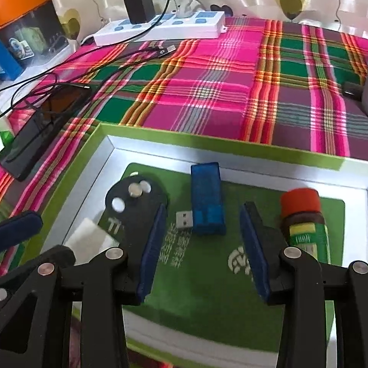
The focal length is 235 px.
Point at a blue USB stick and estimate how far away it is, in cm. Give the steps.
Location: (208, 199)
Opposite edges: (207, 163), (209, 235)
Apparent span = √((209 − 207)² + (235 − 163)²) = 72 px
Actual span ≈ 5.3 cm
Distance from the camera = focal length × actual span / apparent span = 235 × 5.3 / 72 = 17.3 cm
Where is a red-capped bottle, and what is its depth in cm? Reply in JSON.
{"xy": [305, 222], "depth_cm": 12.3}
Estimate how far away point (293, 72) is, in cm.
27.2
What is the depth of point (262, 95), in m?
0.245
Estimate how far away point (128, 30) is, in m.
0.379
